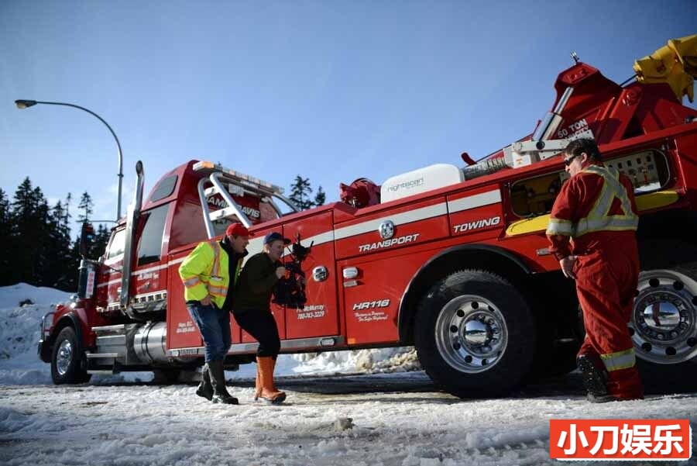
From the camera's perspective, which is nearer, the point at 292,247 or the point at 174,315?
the point at 292,247

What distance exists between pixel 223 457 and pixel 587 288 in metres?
2.50

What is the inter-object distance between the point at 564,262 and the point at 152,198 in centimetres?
671

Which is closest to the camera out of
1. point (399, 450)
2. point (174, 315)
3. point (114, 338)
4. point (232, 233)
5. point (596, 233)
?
point (399, 450)

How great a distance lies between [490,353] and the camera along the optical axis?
149 inches

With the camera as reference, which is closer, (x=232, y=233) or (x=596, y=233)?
(x=596, y=233)

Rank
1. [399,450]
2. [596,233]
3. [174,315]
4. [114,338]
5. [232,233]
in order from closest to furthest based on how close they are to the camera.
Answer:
[399,450], [596,233], [232,233], [174,315], [114,338]

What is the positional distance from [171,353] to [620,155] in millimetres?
5810

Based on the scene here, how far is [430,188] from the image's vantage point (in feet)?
14.5

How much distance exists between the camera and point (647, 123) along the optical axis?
12.6 ft

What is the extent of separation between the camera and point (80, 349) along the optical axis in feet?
27.3

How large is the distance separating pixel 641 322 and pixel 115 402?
483 cm

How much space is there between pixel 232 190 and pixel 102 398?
3478 mm

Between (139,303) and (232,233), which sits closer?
(232,233)

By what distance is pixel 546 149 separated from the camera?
4078mm

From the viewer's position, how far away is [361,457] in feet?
6.93

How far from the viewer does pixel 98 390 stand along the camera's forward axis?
669 cm

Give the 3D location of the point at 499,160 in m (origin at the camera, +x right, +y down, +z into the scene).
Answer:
(1.43, -0.69, 4.46)

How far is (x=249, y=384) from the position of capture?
7207 millimetres

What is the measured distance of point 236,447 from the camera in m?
2.38

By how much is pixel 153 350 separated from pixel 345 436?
5.27m

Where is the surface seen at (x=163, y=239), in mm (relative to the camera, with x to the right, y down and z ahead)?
(-2856, 108, 7285)

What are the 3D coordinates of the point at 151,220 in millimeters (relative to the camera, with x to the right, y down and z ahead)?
(-3244, -204, 7754)
